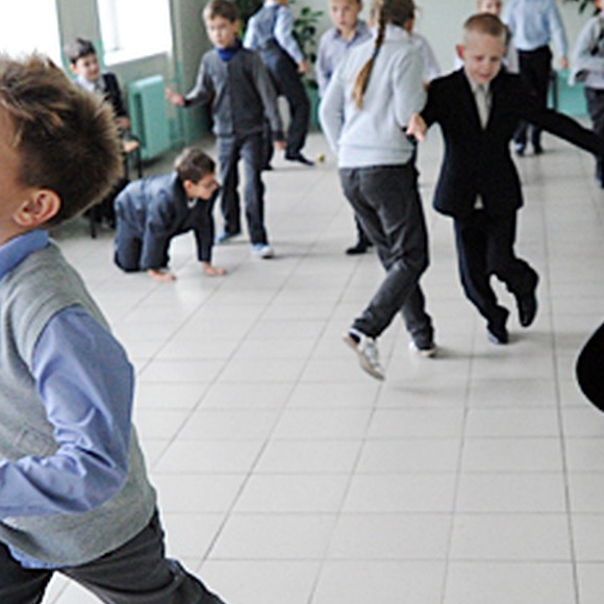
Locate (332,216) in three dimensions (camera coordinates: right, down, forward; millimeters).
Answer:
(207, -561, 8404)

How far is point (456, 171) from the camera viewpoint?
4.89 meters

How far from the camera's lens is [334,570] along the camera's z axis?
331 cm

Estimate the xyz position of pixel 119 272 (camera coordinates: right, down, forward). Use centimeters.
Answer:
(-101, -16, 717)

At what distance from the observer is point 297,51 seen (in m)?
11.0

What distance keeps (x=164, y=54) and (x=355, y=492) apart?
8821 mm

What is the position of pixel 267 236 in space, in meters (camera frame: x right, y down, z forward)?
(-0.20, -0.38, 7.52)

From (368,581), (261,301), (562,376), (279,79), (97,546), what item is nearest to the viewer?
(97,546)

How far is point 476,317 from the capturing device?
573 centimetres

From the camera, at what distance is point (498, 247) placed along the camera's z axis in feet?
16.4

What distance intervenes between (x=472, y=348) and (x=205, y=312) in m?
1.49

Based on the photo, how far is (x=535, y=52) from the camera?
10.4 meters

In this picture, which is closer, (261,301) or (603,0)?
(261,301)

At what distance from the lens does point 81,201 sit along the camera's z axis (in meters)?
1.92

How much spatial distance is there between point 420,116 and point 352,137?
28 cm

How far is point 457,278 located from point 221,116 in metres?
1.73

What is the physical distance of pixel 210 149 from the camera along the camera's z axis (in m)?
12.2

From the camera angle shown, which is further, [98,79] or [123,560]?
[98,79]

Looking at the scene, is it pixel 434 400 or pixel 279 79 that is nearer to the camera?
pixel 434 400

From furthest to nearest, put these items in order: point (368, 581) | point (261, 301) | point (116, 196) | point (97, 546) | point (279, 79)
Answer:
point (279, 79) → point (116, 196) → point (261, 301) → point (368, 581) → point (97, 546)

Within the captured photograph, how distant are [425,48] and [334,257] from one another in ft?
4.09

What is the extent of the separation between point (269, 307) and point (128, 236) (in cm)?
120

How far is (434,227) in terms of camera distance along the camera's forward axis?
25.5 feet
